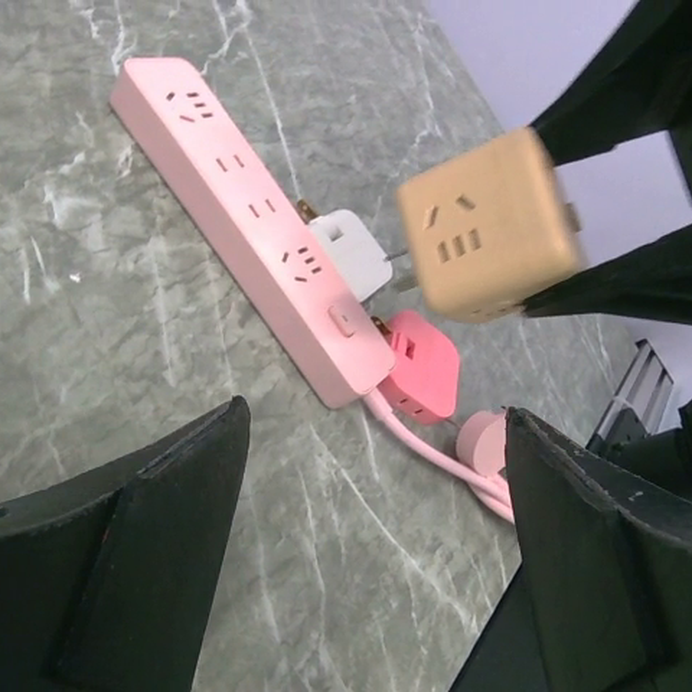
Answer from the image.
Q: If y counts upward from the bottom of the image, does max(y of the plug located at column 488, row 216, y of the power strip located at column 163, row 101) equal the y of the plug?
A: No
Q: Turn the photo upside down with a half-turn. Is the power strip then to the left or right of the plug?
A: Right
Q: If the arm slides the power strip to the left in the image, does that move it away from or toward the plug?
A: Away from
